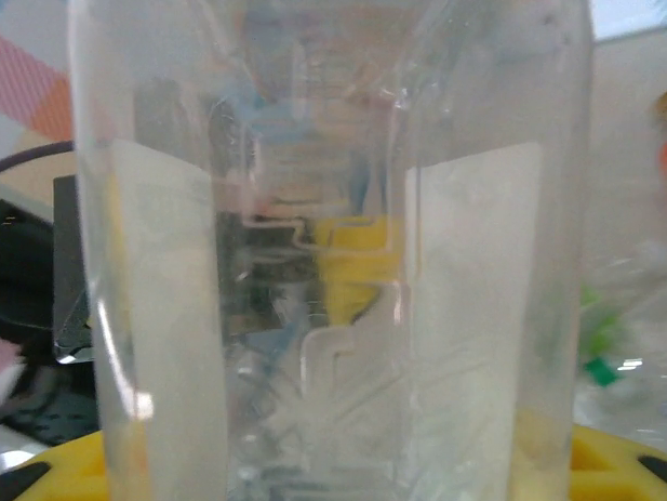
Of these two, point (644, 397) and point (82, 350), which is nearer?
point (82, 350)

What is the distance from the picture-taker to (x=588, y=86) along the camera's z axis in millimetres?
534

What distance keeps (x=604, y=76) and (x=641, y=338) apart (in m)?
0.34

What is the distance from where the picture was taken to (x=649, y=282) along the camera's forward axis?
0.38 meters

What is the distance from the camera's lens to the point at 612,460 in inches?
2.43

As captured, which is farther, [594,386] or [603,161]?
[603,161]

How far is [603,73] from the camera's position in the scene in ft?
1.73

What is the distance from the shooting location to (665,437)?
317mm

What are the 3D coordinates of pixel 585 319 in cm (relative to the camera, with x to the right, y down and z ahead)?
(21.0, 5.8, 35.1)

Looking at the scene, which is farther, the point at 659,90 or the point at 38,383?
the point at 659,90

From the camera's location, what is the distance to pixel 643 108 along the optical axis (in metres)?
0.46

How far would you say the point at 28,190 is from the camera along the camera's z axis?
556mm

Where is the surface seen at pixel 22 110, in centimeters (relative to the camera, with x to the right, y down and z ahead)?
(-38.9, -17.4, 52.7)

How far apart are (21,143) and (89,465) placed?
0.62m

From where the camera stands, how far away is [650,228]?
397 mm

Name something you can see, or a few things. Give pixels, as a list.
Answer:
- clear bottle (328, 264)

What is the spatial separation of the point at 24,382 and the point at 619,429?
17.36 inches

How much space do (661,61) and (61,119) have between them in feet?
2.41
